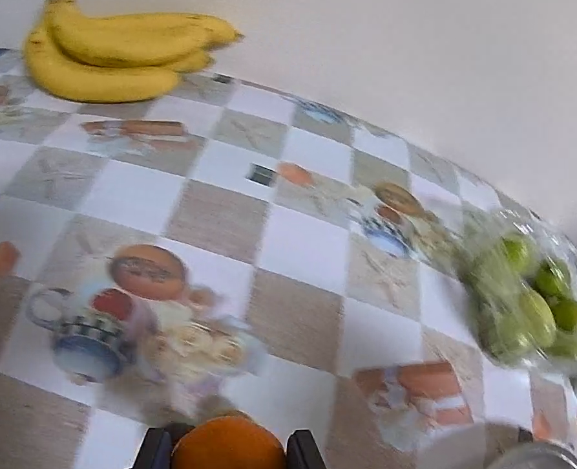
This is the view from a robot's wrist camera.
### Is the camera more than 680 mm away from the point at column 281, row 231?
No.

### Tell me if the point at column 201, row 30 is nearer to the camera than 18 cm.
No.

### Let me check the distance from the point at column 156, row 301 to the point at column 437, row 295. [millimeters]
Around 219 mm, point to point.

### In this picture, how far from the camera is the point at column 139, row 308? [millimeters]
Somewhere near 220 mm.

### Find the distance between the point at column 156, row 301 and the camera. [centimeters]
I'd say 22.7 cm.

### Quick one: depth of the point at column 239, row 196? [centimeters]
30.4 cm or so.

